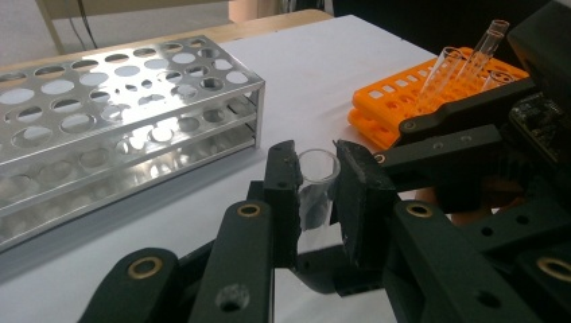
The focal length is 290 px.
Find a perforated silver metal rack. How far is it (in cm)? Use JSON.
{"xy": [121, 117], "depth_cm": 18.8}
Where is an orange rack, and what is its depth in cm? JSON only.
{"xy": [385, 100], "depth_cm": 28.5}
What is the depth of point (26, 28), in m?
1.820
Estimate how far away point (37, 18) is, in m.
1.947
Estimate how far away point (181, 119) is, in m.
0.222
